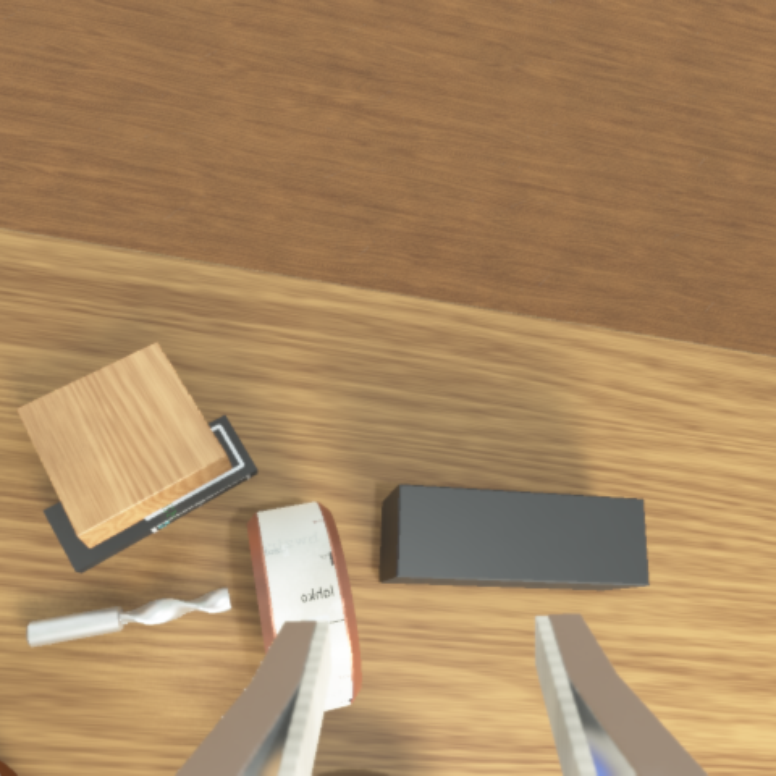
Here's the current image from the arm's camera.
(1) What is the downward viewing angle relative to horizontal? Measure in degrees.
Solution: ~70°
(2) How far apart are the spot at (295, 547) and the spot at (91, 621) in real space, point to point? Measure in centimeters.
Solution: ~11.2 centimetres
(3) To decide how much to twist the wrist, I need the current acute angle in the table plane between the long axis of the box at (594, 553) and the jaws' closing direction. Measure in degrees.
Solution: ~3°
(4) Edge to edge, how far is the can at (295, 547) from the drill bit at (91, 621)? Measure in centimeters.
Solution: ~1.3 centimetres
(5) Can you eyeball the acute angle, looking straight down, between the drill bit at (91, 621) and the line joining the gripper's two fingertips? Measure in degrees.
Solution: ~9°
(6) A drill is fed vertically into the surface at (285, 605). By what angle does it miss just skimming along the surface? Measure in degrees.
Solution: ~88°
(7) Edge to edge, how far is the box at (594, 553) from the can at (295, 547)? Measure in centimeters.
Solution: ~2.3 centimetres
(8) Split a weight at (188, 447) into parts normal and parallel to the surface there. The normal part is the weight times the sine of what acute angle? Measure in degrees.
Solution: ~74°
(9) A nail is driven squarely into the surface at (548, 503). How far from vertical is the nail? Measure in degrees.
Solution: ~1°
